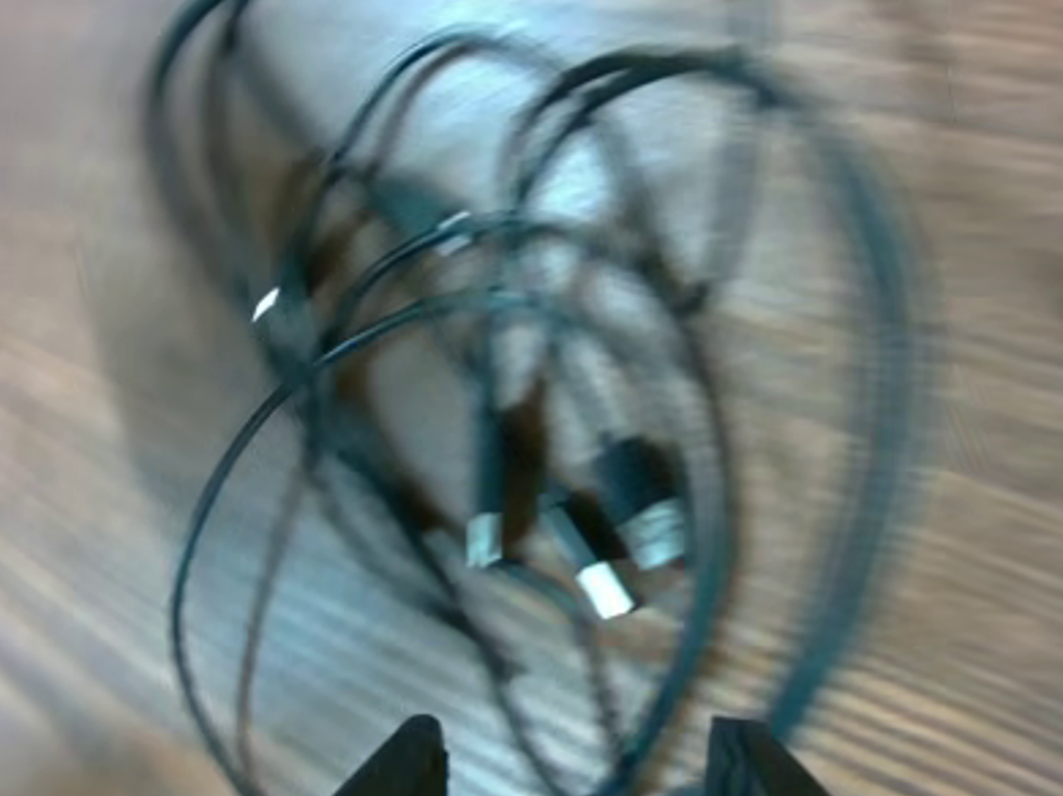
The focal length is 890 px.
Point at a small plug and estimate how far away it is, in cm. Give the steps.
Position in the image: (636, 489)
Edge pixels: (617, 438), (664, 564)
Span in the image = √((664 − 617)² + (564 − 438)²) = 134 px
True span ≈ 3.1 cm
Depth = focal length × true span ÷ span in the image = 890 × 3.1 ÷ 134 = 20.6 cm
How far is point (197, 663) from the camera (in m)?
0.28
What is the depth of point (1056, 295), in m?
0.17
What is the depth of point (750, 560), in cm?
19.6
